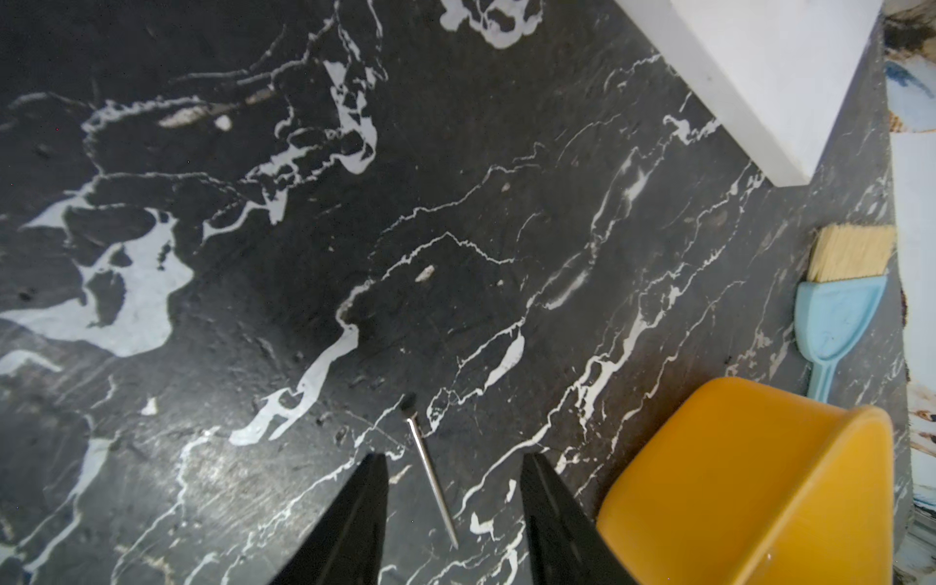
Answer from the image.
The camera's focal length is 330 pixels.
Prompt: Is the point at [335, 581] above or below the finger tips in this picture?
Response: The point at [335, 581] appears below the finger tips in the picture.

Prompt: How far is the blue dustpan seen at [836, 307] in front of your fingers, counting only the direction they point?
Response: The forward offset of the blue dustpan seen at [836, 307] from the gripper's fingertips along the approach axis is 148 millimeters.

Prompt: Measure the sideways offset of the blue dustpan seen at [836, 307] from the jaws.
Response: In the left-right direction, the blue dustpan seen at [836, 307] is displaced from the claw by 284 millimeters right.

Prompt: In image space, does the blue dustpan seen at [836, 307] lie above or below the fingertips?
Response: In the photo, the blue dustpan seen at [836, 307] is above the fingertips.

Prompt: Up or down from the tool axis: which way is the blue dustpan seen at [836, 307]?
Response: For pointing at the blue dustpan seen at [836, 307], the required vertical shift in the tool frame is down.

